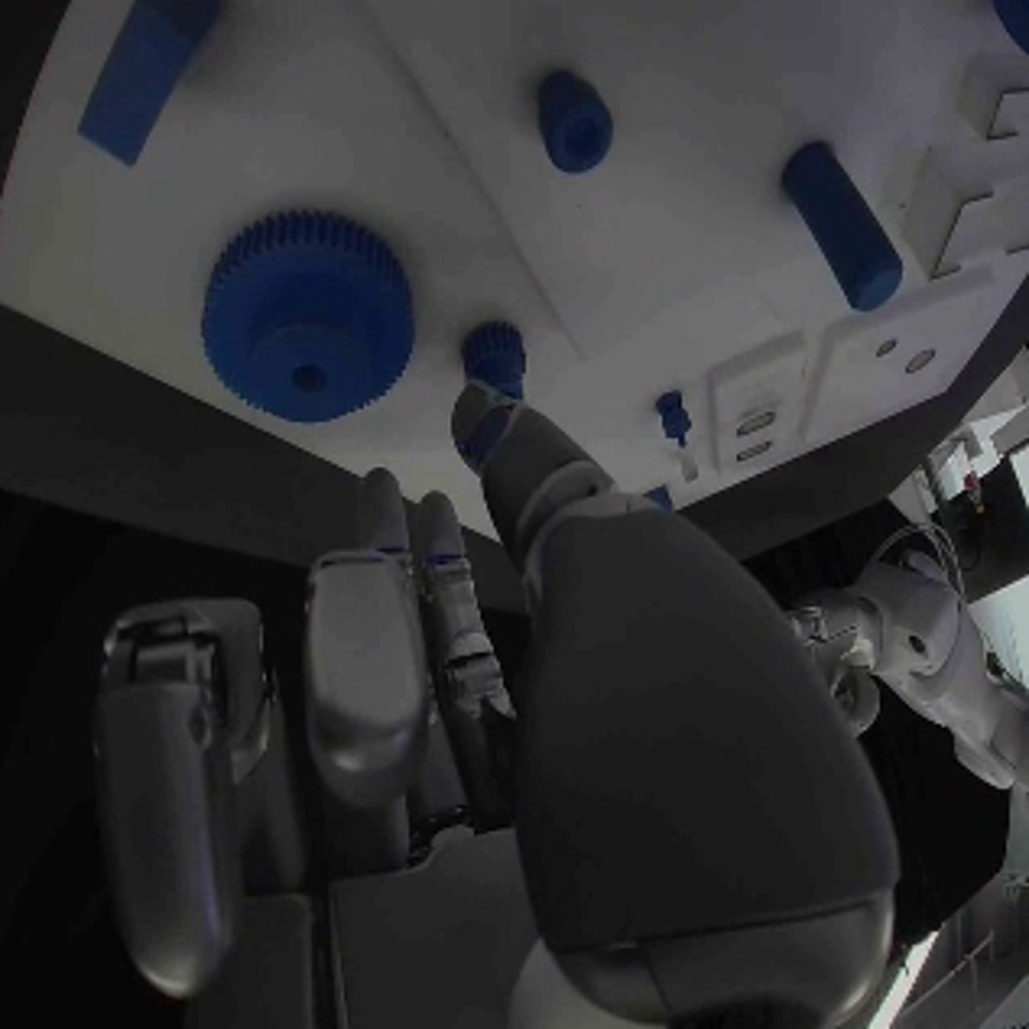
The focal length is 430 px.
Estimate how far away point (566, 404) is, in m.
0.195
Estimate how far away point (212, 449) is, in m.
0.147
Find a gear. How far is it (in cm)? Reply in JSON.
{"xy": [309, 313], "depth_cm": 9.2}
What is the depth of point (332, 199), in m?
0.086
